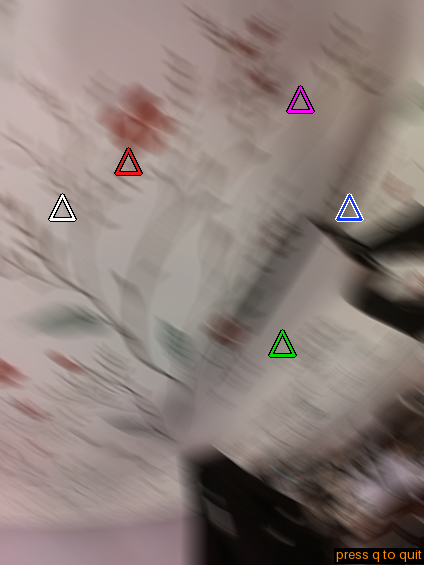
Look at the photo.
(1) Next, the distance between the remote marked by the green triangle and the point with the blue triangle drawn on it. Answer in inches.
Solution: 2 inches.
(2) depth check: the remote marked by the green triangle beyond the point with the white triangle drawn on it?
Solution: Yes.
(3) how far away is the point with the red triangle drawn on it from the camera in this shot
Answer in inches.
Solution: 3 inches.
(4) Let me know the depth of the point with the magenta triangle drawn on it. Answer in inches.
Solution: 3 inches.
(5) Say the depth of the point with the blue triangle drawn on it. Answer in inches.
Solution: 4 inches.
